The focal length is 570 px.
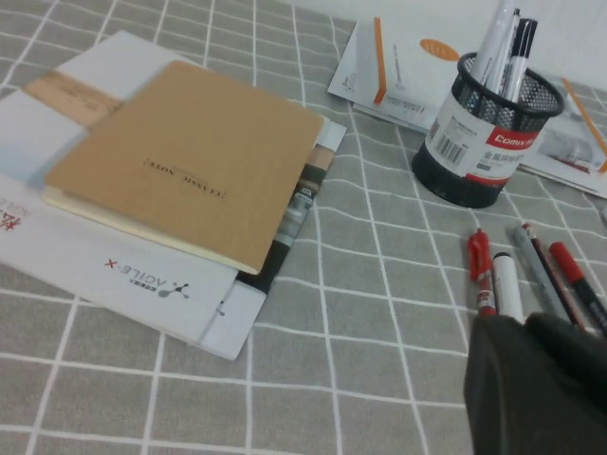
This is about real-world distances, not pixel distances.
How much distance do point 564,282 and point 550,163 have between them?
0.189 meters

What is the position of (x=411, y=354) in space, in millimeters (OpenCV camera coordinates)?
(70, 74, 357)

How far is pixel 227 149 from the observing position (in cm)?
43.5

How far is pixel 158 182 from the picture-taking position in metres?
0.383

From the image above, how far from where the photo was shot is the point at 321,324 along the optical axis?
0.355 m

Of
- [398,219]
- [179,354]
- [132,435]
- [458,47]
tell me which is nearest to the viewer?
[132,435]

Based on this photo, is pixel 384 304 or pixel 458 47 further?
pixel 458 47

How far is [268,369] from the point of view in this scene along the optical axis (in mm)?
320

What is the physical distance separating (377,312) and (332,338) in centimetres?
4.3

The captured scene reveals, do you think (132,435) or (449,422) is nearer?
(132,435)

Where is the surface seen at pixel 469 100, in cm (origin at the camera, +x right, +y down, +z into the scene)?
(13.4, -10.5, 45.1)

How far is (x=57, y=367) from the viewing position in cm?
28.9

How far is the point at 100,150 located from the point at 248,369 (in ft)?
0.602

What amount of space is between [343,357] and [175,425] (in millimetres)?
107

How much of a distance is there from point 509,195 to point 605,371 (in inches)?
18.57

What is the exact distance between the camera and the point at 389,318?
0.375 meters

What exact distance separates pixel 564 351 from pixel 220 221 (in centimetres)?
29.5

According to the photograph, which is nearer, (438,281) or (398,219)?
(438,281)

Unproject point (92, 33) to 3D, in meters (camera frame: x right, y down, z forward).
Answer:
(-0.190, -0.187, 0.536)

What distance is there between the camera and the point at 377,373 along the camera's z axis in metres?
0.339

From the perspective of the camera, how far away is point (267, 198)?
0.407 m

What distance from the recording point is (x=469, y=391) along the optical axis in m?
0.118

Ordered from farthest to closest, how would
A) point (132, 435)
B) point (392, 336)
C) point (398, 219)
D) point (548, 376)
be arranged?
point (398, 219) > point (392, 336) > point (132, 435) > point (548, 376)
